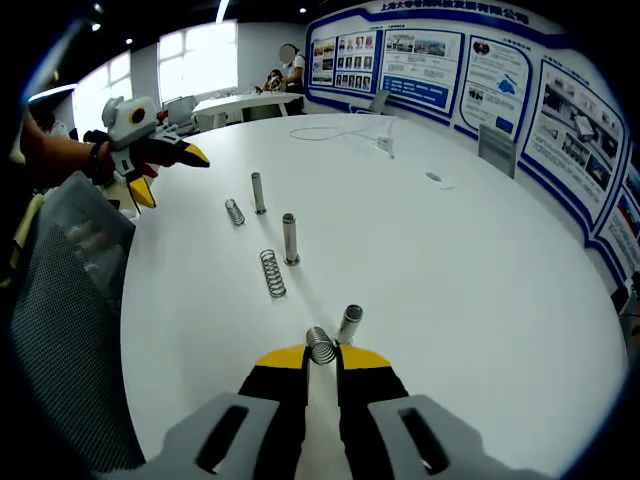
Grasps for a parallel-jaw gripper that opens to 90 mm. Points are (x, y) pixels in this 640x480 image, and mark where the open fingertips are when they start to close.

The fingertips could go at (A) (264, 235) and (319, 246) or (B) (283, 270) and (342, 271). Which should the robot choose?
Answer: A

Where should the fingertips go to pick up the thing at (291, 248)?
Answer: [[278, 238], [303, 244]]

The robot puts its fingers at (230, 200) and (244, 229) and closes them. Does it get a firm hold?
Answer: Yes

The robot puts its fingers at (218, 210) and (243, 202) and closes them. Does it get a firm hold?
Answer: Yes

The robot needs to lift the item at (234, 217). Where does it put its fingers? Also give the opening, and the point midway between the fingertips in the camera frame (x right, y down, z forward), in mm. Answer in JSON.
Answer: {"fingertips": [[219, 215], [243, 203]], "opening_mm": 41, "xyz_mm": [-132, -56, 280]}

